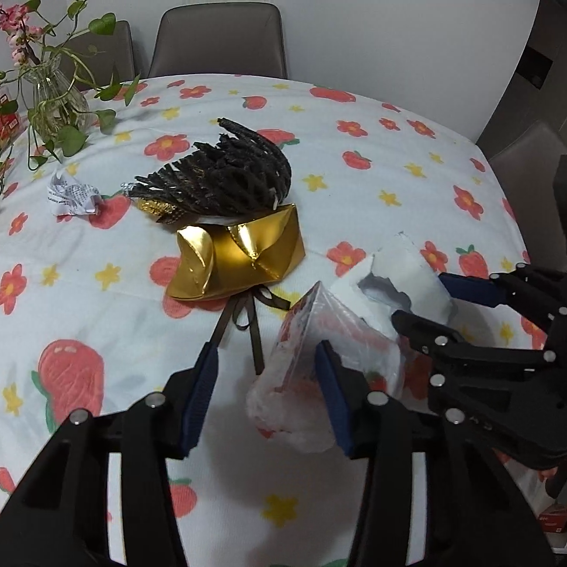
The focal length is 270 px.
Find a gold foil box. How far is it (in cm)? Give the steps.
Pixel: (239, 261)
Edges: (177, 268), (303, 241)
Size in the image = sqrt((303 - 177)**2 + (268 - 241)**2) = 129 px
True size ~ 8.9 cm
Depth = focal length * true size / size in the image = 270 * 8.9 / 129 = 18.6 cm
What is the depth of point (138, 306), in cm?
18.6
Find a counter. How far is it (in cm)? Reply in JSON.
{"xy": [374, 144], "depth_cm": 29.3}
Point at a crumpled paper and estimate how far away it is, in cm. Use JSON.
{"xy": [71, 196], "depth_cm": 20.2}
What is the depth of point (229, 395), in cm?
16.3
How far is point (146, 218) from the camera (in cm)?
22.2
